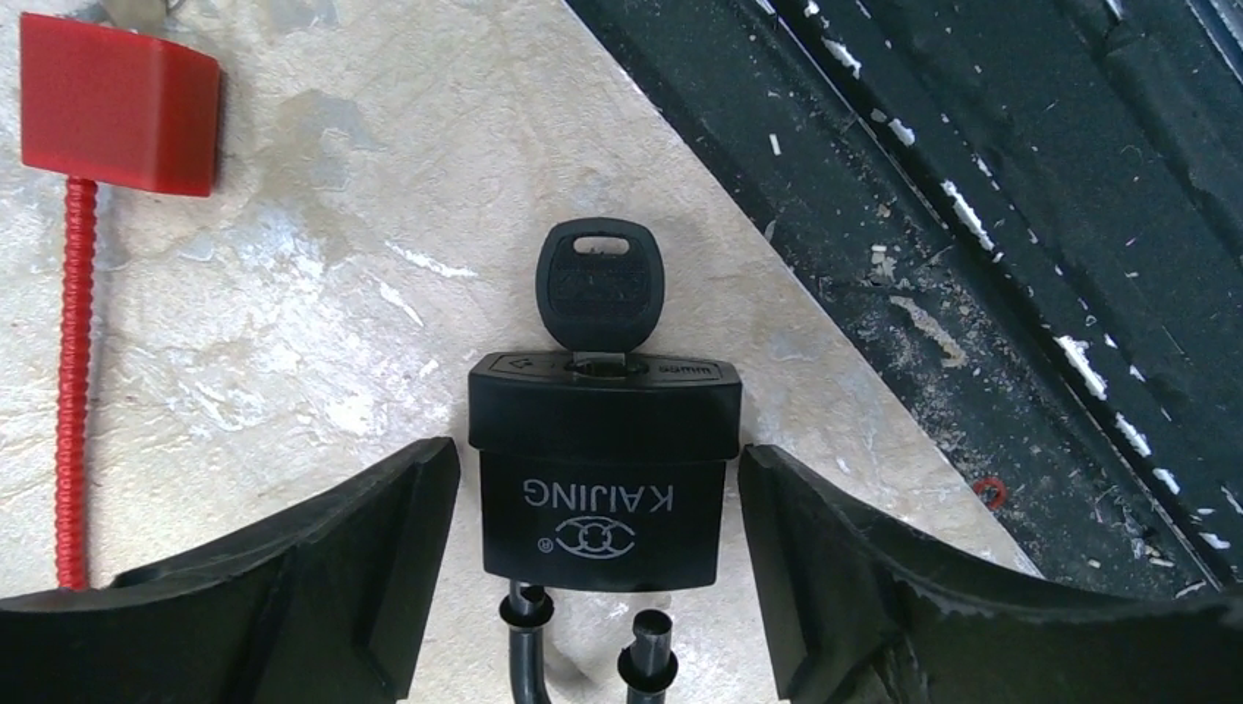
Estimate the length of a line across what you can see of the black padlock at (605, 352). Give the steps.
True size ≈ 7.8 cm
Endpoints: (605, 220), (605, 590)
Size in the image = 590 − 220 = 370 px
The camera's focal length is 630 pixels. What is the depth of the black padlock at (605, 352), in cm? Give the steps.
Depth = focal length × true size / size in the image = 630 × 7.8 / 370 = 13.3 cm
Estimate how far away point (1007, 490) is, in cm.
15.7
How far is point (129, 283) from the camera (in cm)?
15.3
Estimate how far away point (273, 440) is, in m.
0.159
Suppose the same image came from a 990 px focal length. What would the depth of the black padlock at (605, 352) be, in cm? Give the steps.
Depth = focal length × true size / size in the image = 990 × 7.8 / 370 = 20.9 cm
